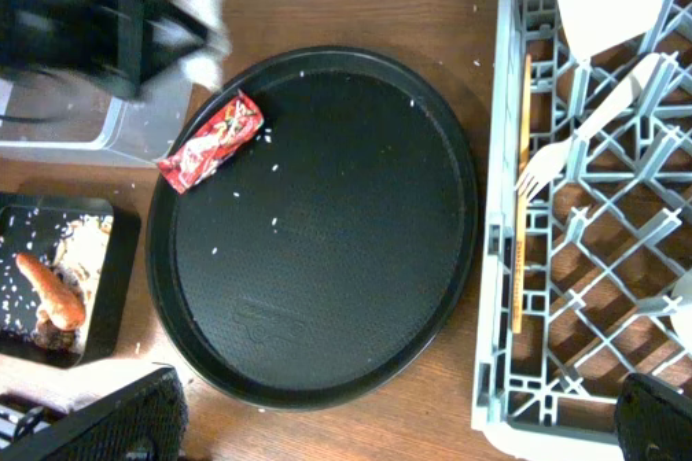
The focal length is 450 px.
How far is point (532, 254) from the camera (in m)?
0.370
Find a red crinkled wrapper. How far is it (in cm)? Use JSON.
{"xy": [188, 166], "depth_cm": 48.1}
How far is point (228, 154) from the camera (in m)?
0.487
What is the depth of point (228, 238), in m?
0.476
